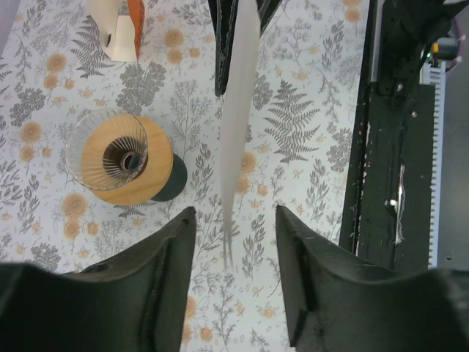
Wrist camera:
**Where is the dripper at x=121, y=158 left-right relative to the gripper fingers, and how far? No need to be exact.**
Close to 16 centimetres left.

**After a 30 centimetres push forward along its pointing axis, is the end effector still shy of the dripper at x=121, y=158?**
nope

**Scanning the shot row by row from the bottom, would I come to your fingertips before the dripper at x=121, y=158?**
Yep.

